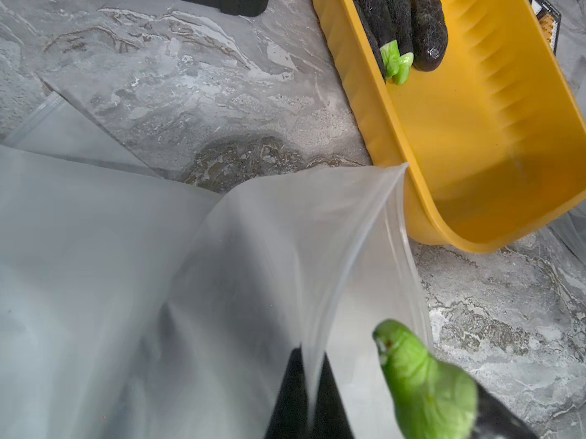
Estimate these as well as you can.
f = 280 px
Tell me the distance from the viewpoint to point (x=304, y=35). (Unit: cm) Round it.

29 centimeters.

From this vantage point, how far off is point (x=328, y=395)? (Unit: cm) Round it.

7 centimeters.

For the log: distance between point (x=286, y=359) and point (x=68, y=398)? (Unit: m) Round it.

0.14 meters.

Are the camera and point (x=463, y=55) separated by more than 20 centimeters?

Yes.

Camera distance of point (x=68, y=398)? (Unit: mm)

188 millimeters.

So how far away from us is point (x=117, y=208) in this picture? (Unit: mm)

214 millimeters.

